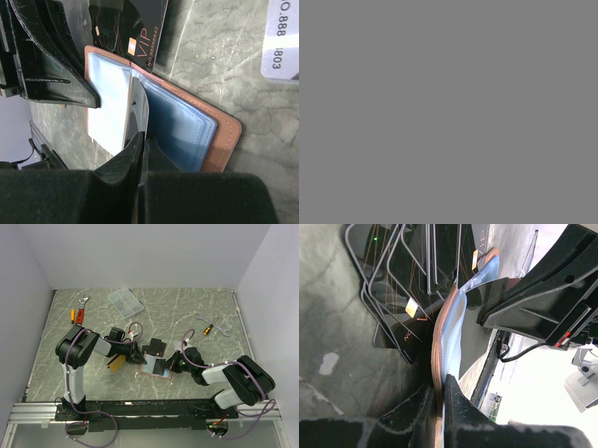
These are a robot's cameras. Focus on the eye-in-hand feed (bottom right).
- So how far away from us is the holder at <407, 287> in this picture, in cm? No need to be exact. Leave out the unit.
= 9
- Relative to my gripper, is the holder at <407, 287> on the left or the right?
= left
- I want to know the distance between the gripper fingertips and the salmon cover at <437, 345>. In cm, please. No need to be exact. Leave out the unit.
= 4
